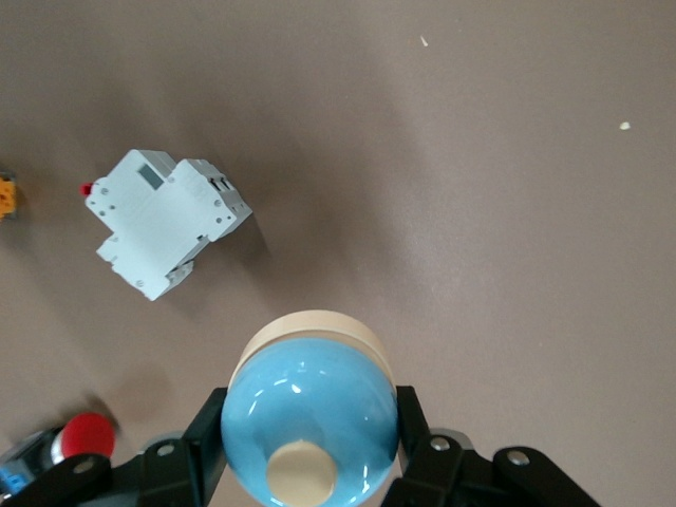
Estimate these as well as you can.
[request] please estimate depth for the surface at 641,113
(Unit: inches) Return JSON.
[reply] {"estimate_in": 9.3}
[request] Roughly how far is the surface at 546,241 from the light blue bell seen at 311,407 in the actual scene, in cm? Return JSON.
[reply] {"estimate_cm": 20.1}
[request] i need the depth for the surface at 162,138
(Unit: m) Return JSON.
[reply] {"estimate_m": 0.252}
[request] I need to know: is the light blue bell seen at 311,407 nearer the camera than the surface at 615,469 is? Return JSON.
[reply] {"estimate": true}
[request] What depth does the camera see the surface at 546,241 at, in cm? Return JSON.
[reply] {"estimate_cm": 25.4}
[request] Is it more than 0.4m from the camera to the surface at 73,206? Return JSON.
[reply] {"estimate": false}
